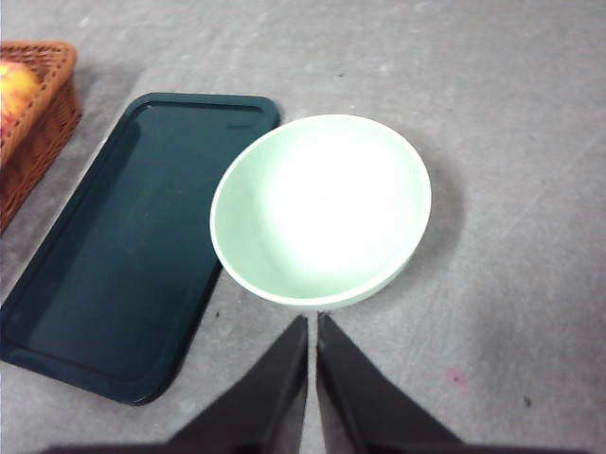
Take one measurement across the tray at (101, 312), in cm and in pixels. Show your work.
Actual size ≈ 26.7 cm
Edges: (71, 383), (193, 95)
Apparent size = √((193 − 71)² + (383 − 95)²) = 313 px
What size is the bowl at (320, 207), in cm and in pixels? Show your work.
Actual size ≈ 13.5 cm
Edges: (210, 211), (429, 211)
Apparent size = 429 − 210 = 219 px
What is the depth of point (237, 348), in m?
0.284
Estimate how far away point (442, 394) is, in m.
0.242
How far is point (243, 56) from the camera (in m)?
0.442
